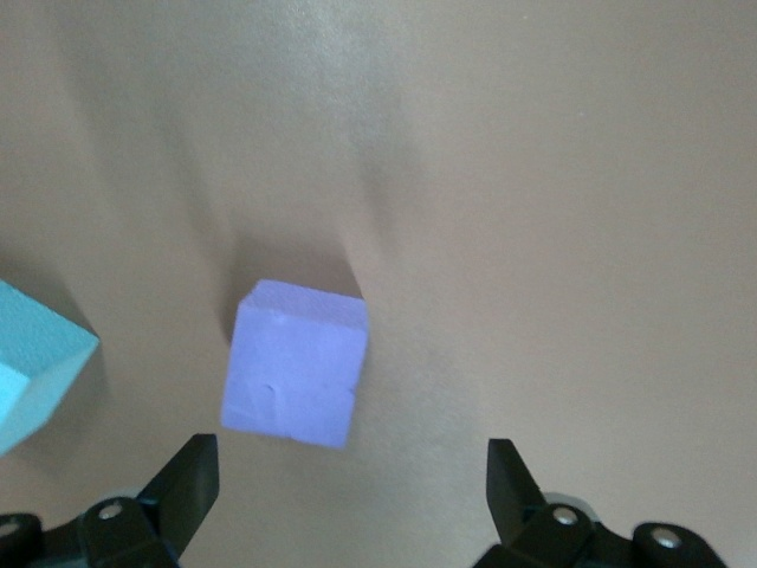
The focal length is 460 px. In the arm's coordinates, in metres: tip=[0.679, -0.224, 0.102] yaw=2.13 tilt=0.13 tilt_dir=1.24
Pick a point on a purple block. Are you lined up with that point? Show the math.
Purple block: at (301, 337)
Spot straight below the gripper: (351, 404)
Offset right in the image ≈ -0.021 m
Offset up in the image ≈ 0.033 m
Image right, in the arm's axes = (cos(yaw), sin(yaw)) = (cos(2.13), sin(2.13)) = (-0.531, 0.848)
Image up, in the arm's axes = (-sin(yaw), cos(yaw)) = (-0.848, -0.531)
Move = offset right * image right + offset up * image up = -0.021 * (-0.531, 0.848) + 0.033 * (-0.848, -0.531) = (-0.017, -0.035) m
Target = tip + move = (0.679, -0.224) + (-0.017, -0.035) = (0.662, -0.259) m
Length of the move = sqrt((-0.017)^2 + (-0.035)^2) = 0.039 m
Lined up (within 0.02 m)? 0.039 >= 0.02, so no
